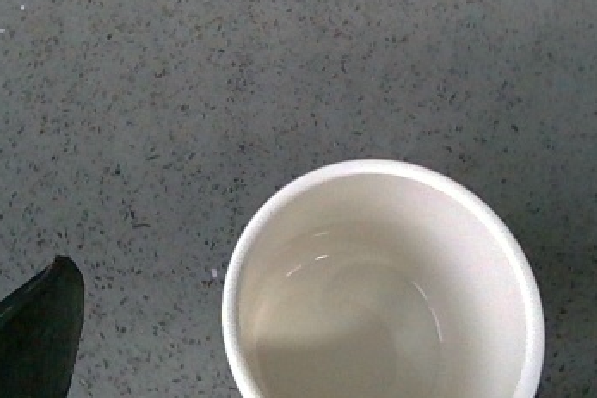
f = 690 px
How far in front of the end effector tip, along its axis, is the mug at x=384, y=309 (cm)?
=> Approximately 12.6 cm.
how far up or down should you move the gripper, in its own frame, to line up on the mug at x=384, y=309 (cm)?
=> It's 12.6 cm down.
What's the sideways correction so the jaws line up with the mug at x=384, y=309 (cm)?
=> 2.8 cm right, roughly.
